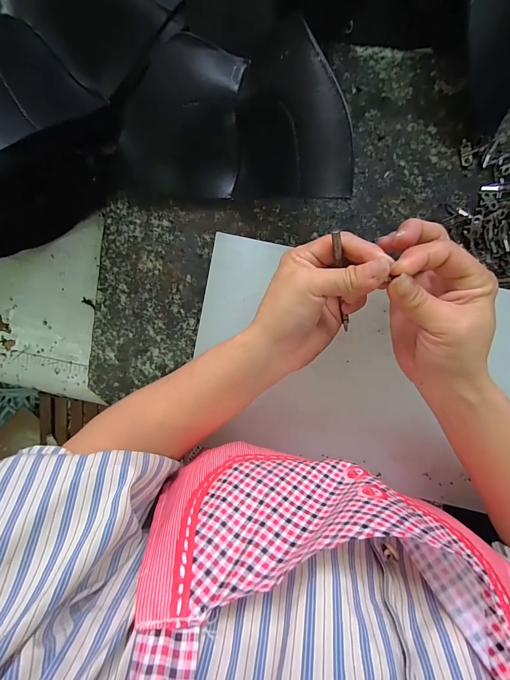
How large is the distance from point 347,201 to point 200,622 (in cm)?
31.4

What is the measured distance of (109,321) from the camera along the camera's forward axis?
1.096ft

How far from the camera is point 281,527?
0.186 metres

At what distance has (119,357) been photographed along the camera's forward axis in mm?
338

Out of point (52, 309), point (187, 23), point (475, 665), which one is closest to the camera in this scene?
point (475, 665)

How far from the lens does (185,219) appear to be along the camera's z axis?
317 mm

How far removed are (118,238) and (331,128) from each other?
211 millimetres

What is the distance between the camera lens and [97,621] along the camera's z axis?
0.490 ft

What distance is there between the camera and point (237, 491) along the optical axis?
209mm

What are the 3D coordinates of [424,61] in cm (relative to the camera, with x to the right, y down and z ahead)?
(14.4, -23.7, 28.5)

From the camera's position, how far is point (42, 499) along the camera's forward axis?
0.585 ft

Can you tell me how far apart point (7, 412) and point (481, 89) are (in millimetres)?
1190

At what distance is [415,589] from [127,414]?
21.8cm

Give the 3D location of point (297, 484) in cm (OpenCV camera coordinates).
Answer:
(2.7, 9.3, 21.6)

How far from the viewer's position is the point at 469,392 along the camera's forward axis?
0.218 metres

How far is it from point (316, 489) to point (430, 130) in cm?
31.0

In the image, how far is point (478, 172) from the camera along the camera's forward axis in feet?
0.956

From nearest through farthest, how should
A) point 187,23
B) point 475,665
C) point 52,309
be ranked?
1. point 475,665
2. point 187,23
3. point 52,309

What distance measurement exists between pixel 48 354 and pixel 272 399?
0.823 ft

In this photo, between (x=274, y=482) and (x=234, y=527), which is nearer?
(x=234, y=527)

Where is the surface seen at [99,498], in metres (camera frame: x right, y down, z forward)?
(-0.087, 0.089, 0.187)

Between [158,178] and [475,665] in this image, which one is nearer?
[475,665]
